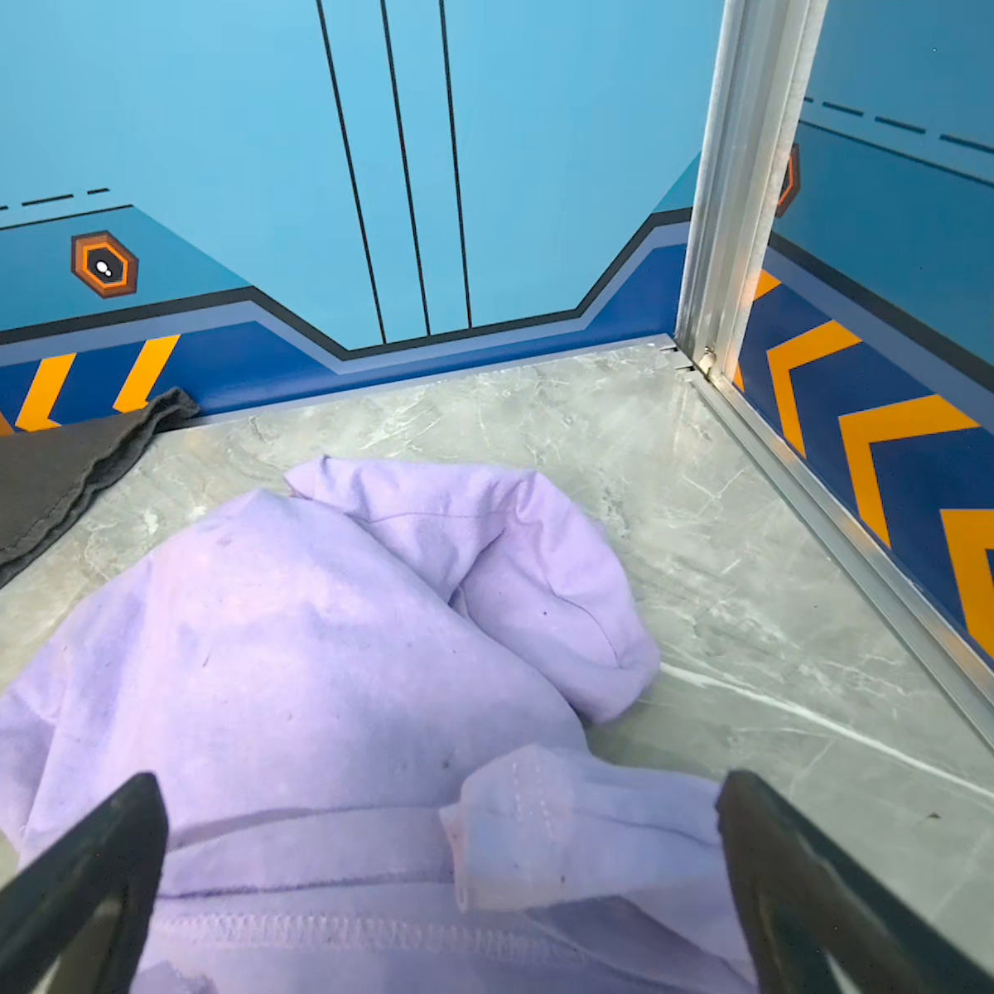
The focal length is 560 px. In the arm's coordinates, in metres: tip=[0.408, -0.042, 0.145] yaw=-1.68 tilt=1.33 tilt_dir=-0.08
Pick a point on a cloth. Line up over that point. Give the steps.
Cloth: pixel (352, 664)
Going straight down, the gripper lands at: (461, 884)
Error right in the image ~ -0.035 m
Error up in the image ~ 0.064 m
Image right, in the arm's axes = (cos(yaw), sin(yaw)) = (cos(-1.68), sin(-1.68)) = (-0.109, -0.994)
Image up, in the arm's axes = (-sin(yaw), cos(yaw)) = (0.994, -0.109)
Move = error right * image right + error up * image up = -0.035 * (-0.109, -0.994) + 0.064 * (0.994, -0.109) = (0.067, 0.028) m
New position = tip + move = (0.408, -0.042) + (0.067, 0.028) = (0.475, -0.014) m
Length of the move = sqrt(0.067**2 + 0.028**2) = 0.073 m
Already lined up (within 0.02 m)? 0.073 >= 0.02, so no
